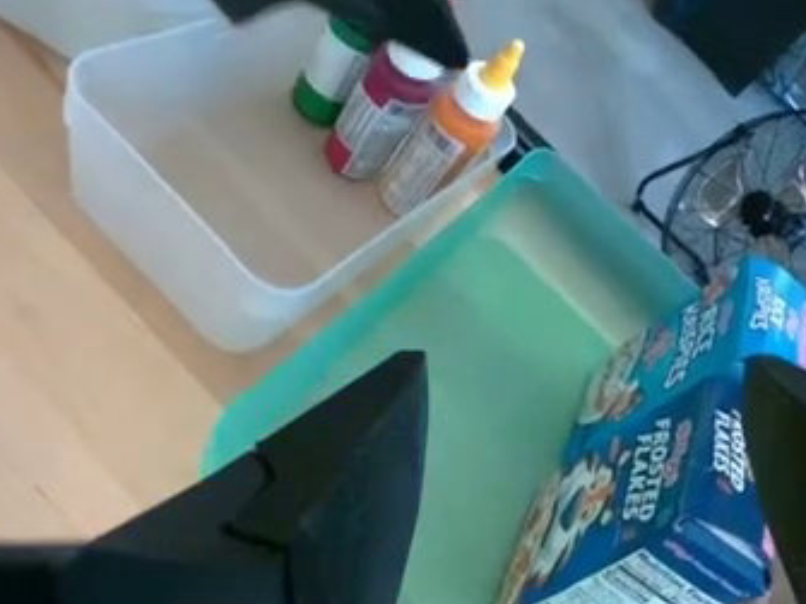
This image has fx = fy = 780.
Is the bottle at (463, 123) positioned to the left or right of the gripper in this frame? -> For the bottle at (463, 123), it's left.
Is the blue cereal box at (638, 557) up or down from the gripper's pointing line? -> The gripper should go down.
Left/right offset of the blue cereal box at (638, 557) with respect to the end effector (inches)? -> Close to 1.1 inches right.
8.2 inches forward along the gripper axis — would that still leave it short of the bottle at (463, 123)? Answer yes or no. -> yes
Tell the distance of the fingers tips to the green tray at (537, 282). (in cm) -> Estimated at 34.9 centimeters.
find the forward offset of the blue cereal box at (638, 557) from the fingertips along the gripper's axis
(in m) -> 0.117 meters along the approach axis.
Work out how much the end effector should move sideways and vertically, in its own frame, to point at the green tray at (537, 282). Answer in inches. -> Move the gripper 0.1 inches left and 4.8 inches down.
